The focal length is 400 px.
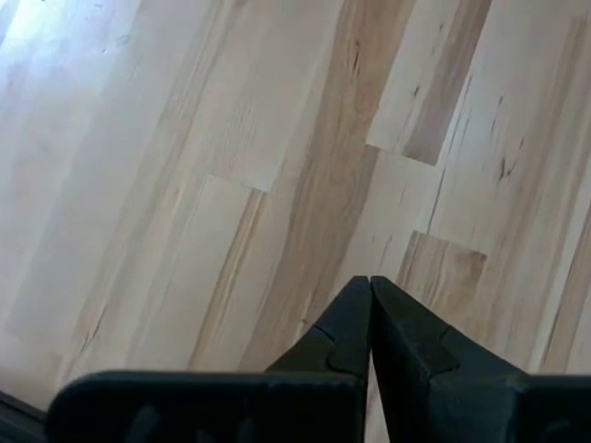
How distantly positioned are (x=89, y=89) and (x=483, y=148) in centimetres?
25.9

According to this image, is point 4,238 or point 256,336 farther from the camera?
point 4,238

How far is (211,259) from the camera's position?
250mm

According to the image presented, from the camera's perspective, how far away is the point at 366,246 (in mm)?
231

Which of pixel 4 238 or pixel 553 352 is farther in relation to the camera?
pixel 4 238

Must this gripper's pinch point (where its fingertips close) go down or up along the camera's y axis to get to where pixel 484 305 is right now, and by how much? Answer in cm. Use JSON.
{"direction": "down", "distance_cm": 2.7}

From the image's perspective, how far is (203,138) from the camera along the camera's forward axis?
261 millimetres

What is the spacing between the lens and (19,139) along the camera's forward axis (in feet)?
0.95

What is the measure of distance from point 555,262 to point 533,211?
31mm

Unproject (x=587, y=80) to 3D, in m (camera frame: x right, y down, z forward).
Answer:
(0.171, -0.083, 0.215)

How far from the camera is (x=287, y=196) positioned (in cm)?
24.5

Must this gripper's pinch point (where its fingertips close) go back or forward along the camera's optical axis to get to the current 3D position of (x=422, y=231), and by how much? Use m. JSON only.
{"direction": "forward", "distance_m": 0.117}

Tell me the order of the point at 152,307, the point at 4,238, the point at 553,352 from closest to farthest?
the point at 553,352
the point at 152,307
the point at 4,238

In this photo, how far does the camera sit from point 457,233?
221 mm

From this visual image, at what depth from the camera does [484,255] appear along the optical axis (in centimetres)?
21.6

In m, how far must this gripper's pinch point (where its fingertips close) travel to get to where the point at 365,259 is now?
0.12

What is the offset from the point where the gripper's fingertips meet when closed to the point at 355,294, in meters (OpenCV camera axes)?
(-0.008, -0.003, -0.018)

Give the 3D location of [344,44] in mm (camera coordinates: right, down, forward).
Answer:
(31, -111, 249)

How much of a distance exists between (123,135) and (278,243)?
12.7 centimetres

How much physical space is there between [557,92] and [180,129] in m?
0.23

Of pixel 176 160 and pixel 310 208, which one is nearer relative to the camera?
pixel 310 208

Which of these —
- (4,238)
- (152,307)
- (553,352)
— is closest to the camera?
(553,352)

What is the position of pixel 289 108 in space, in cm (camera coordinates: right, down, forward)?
(-0.3, -7.0, 25.2)

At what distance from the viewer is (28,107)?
29.1 centimetres

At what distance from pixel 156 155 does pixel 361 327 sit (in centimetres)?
22.7

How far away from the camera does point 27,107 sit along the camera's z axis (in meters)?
0.29

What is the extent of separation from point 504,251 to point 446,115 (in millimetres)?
87
